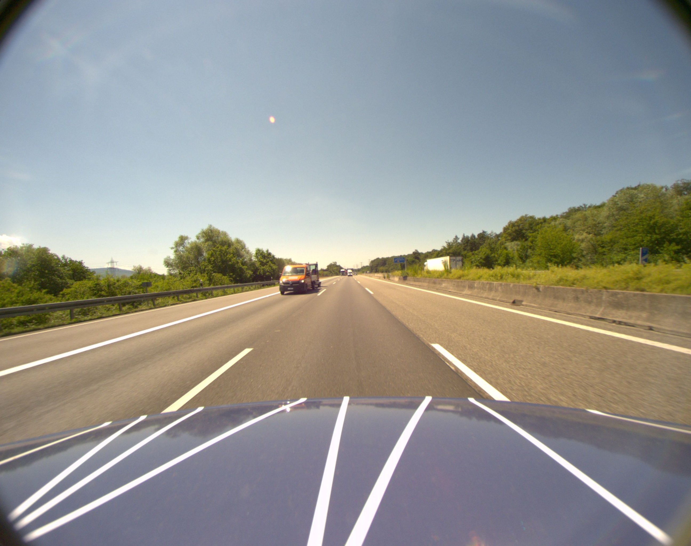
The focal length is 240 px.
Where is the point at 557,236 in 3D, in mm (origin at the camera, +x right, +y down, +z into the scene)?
(29912, -5588, 34395)

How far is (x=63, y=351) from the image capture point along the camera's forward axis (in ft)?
19.2

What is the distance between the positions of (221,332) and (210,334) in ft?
0.99

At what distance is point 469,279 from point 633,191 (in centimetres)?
3679

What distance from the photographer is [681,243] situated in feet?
75.4

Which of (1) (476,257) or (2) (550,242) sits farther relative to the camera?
(1) (476,257)

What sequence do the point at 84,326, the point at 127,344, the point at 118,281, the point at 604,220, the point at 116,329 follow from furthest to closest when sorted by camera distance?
the point at 604,220 > the point at 118,281 > the point at 84,326 > the point at 116,329 > the point at 127,344

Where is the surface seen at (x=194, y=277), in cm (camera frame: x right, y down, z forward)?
(-1404, 19, 2241)

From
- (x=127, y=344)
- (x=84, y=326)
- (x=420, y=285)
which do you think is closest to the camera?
(x=127, y=344)

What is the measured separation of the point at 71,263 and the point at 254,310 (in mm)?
72661

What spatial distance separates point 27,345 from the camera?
21.6ft

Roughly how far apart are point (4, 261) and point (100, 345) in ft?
208

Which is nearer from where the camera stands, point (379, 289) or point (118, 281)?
point (118, 281)

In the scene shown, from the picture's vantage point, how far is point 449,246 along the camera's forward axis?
6925 cm

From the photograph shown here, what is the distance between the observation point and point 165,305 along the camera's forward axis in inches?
568

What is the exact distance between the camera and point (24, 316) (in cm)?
788

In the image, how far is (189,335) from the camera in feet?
22.8

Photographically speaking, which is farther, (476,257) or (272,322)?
(476,257)

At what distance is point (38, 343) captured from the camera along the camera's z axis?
6.73m

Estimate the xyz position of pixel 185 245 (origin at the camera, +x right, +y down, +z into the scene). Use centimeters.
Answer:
(-2862, -542, 4302)

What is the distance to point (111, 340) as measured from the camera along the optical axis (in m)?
6.75

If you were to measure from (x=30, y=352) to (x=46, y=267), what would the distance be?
67333 mm

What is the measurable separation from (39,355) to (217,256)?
34697 millimetres
